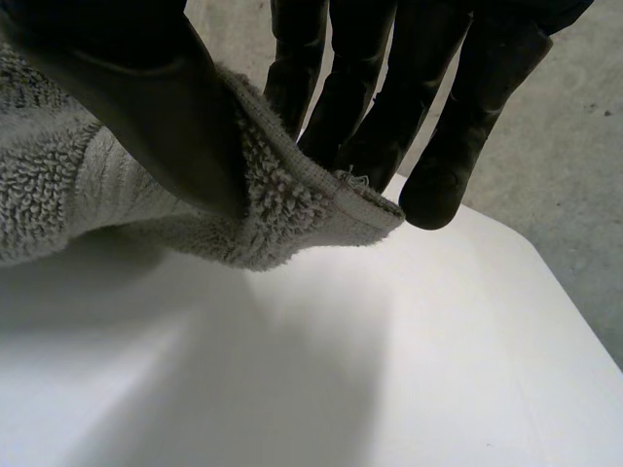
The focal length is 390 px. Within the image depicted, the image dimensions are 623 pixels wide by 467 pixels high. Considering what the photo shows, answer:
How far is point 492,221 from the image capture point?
2.007 feet

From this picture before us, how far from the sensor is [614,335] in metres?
0.66

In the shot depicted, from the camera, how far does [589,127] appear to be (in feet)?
1.83

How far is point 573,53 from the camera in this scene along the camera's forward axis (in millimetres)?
531

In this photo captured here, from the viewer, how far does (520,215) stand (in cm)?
62.7

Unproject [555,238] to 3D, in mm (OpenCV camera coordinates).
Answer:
(407, 14, 627)

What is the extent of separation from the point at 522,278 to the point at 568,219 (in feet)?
0.85

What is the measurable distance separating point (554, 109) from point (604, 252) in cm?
25.0

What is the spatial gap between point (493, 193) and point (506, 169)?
0.138 feet

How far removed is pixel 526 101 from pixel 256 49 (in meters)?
0.43

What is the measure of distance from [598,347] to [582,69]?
15.59 inches

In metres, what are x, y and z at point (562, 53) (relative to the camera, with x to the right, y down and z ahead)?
(0.357, -0.250, 0.534)

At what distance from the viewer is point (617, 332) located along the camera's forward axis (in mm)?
658

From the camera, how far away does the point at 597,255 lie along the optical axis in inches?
24.40

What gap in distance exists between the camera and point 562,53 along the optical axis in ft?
1.75

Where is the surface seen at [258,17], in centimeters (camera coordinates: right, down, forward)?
(-8.0, -34.3, 61.6)

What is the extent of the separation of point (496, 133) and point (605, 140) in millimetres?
151

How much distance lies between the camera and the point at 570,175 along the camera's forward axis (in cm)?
58.8
